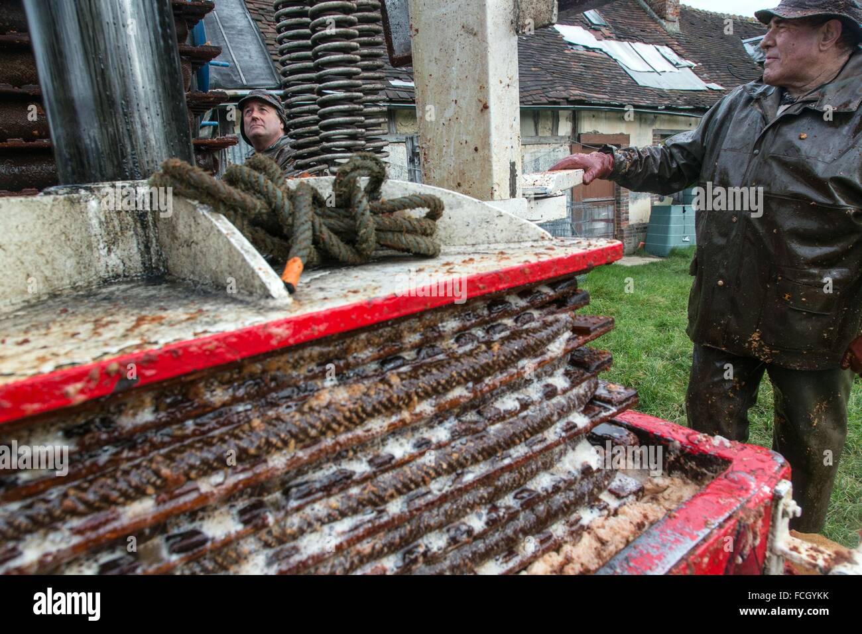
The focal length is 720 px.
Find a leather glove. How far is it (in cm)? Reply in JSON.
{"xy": [588, 165], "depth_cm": 209.3}
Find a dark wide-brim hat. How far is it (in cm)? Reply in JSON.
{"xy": [264, 98], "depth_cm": 297.7}
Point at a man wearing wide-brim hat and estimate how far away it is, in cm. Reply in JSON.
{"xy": [266, 126], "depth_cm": 298.9}
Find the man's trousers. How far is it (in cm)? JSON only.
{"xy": [792, 419], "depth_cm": 201.8}
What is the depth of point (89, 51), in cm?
130.4
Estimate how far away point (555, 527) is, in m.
1.286
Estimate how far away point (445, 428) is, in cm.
117.8
